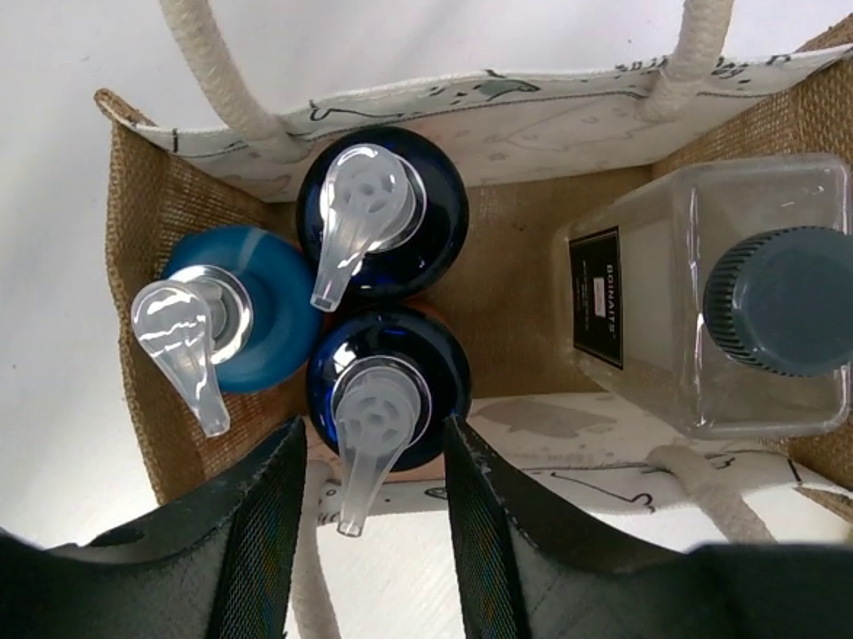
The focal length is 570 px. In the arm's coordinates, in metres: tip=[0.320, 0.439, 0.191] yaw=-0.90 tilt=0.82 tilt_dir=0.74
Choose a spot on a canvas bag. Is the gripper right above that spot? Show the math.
Canvas bag: at (165, 198)
Going straight down, the gripper lands at: (372, 422)
Gap right in the picture ~ -0.072 m
Gap up in the picture ~ 0.066 m
Picture right, in the arm's axes = (cos(yaw), sin(yaw)) = (cos(-0.90), sin(-0.90)) = (0.622, -0.783)
Picture up, in the arm's axes = (-sin(yaw), cos(yaw)) = (0.783, 0.622)
Move = gap right * picture right + gap up * picture up = -0.072 * (0.622, -0.783) + 0.066 * (0.783, 0.622) = (0.007, 0.097) m
Goal = tip + move = (0.320, 0.439) + (0.007, 0.097) = (0.327, 0.536) m
Length of the move = sqrt(0.007**2 + 0.097**2) = 0.097 m
Lined up (within 0.02 m)? 0.097 >= 0.02, so no
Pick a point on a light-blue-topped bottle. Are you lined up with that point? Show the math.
Light-blue-topped bottle: at (230, 322)
Going straight down, the gripper lands at: (372, 422)
Gap right in the picture ~ -0.038 m
Gap up in the picture ~ 0.026 m
Picture right, in the arm's axes = (cos(yaw), sin(yaw)) = (cos(-0.90), sin(-0.90)) = (0.622, -0.783)
Picture up, in the arm's axes = (-sin(yaw), cos(yaw)) = (0.783, 0.622)
Move = gap right * picture right + gap up * picture up = -0.038 * (0.622, -0.783) + 0.026 * (0.783, 0.622) = (-0.003, 0.046) m
Goal = tip + move = (0.320, 0.439) + (-0.003, 0.046) = (0.317, 0.485) m
Length of the move = sqrt((-0.003)**2 + 0.046**2) = 0.046 m
Lined up (within 0.02 m)? 0.046 >= 0.02, so no
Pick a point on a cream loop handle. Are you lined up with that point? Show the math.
Cream loop handle: at (188, 13)
Going straight down, the gripper lands at: (372, 422)
Gap right in the picture ~ -0.035 m
Gap up in the picture ~ 0.089 m
Picture right, in the arm's axes = (cos(yaw), sin(yaw)) = (cos(-0.90), sin(-0.90)) = (0.622, -0.783)
Picture up, in the arm's axes = (-sin(yaw), cos(yaw)) = (0.783, 0.622)
Move = gap right * picture right + gap up * picture up = -0.035 * (0.622, -0.783) + 0.089 * (0.783, 0.622) = (0.048, 0.083) m
Goal = tip + move = (0.320, 0.439) + (0.048, 0.083) = (0.368, 0.522) m
Length of the move = sqrt(0.048**2 + 0.083**2) = 0.096 m
Lined up (within 0.02 m)? 0.096 >= 0.02, so no
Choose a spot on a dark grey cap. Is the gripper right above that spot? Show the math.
Dark grey cap: at (780, 290)
Going straight down, the gripper lands at: (372, 422)
Gap right in the picture ~ 0.096 m
Gap up in the picture ~ 0.034 m
Picture right, in the arm's axes = (cos(yaw), sin(yaw)) = (cos(-0.90), sin(-0.90)) = (0.622, -0.783)
Picture up, in the arm's axes = (-sin(yaw), cos(yaw)) = (0.783, 0.622)
Move = gap right * picture right + gap up * picture up = 0.096 * (0.622, -0.783) + 0.034 * (0.783, 0.622) = (0.086, -0.054) m
Goal = tip + move = (0.320, 0.439) + (0.086, -0.054) = (0.406, 0.385) m
Length of the move = sqrt(0.086**2 + (-0.054)**2) = 0.102 m
Lined up (within 0.02 m)? 0.102 >= 0.02, so no
